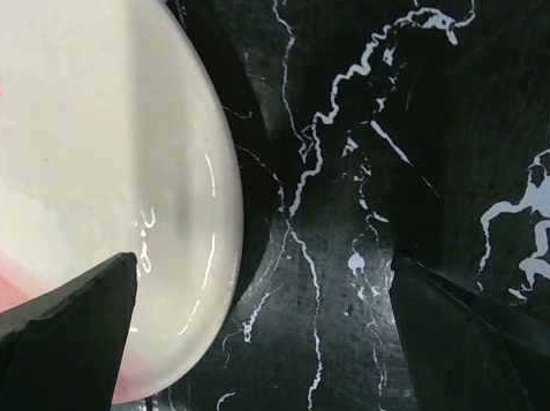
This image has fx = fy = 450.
pointing line of jaws within 3 centimetres of the white plate located at 95,154
No.
